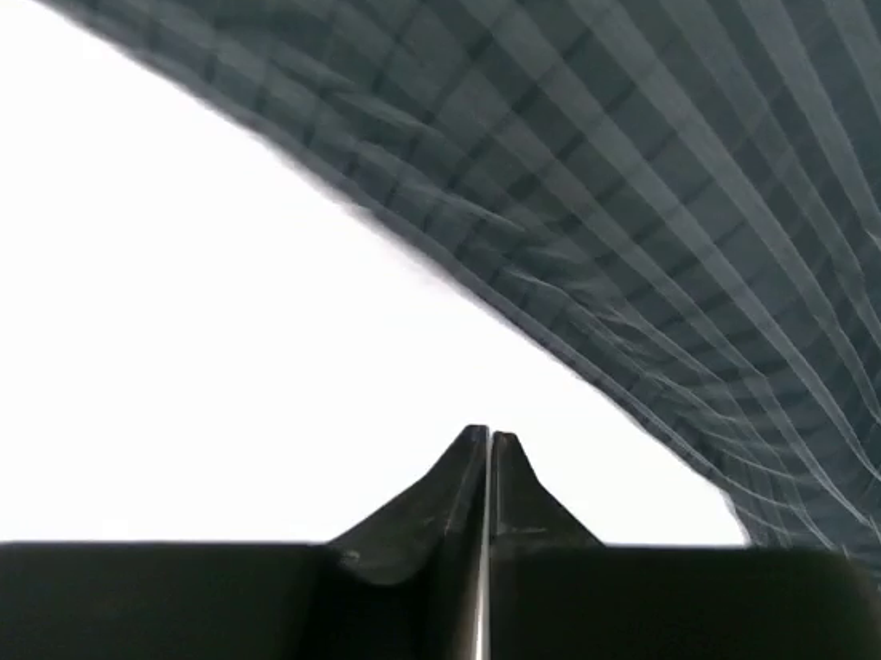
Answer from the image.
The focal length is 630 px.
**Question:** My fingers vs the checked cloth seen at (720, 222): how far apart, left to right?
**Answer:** 83mm right

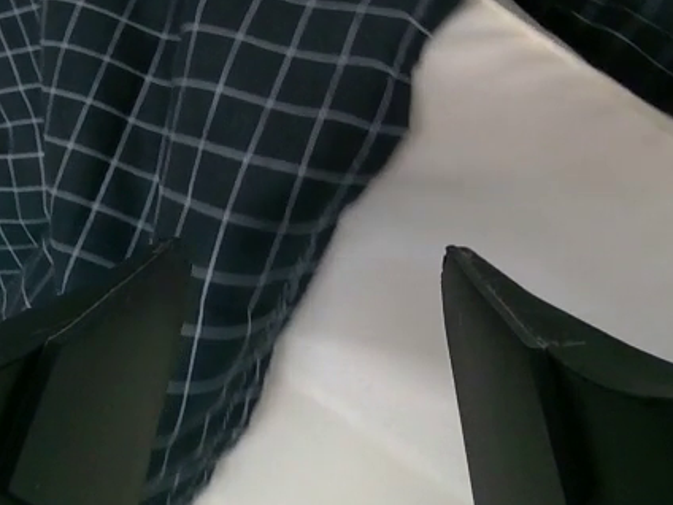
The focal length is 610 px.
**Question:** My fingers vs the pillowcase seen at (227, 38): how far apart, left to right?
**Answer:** 27mm left

